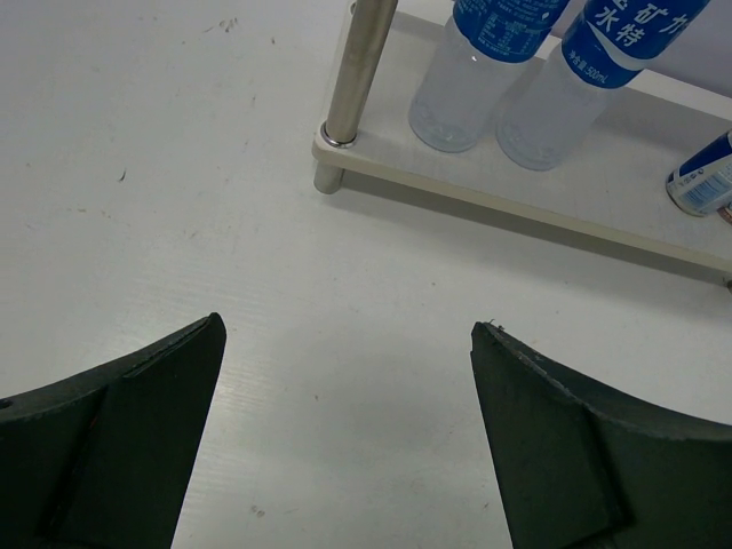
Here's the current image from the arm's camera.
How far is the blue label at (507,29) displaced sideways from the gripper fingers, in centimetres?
9.2 cm to the right, roughly.
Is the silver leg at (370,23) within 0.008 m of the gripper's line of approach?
no
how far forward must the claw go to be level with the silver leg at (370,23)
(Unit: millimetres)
Estimated 202 mm.
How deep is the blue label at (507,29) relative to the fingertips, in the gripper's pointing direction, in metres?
Roughly 0.214 m ahead of the tips.
